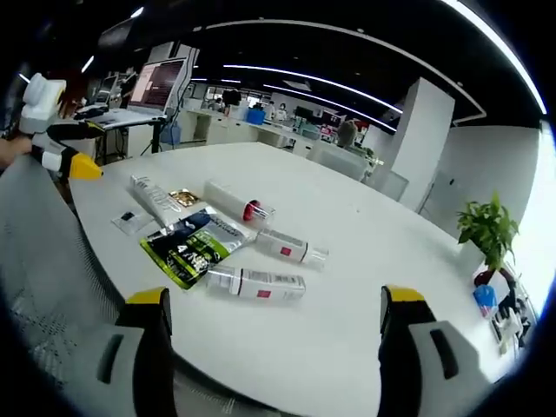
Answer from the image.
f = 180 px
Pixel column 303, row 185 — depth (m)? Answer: 0.65 m.
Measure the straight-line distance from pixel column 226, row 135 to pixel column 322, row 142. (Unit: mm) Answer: 2003 mm.
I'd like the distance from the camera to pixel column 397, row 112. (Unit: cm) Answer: 348 cm.
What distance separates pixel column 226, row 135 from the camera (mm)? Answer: 2799 mm.
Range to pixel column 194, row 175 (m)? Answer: 0.46 m.
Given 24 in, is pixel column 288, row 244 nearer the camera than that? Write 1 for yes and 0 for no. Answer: 1
